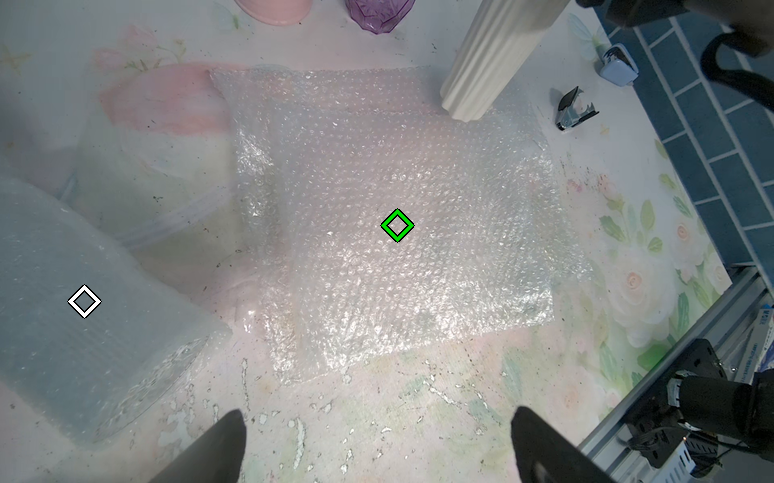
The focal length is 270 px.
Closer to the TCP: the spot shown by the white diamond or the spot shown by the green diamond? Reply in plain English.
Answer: Should be the spot shown by the white diamond.
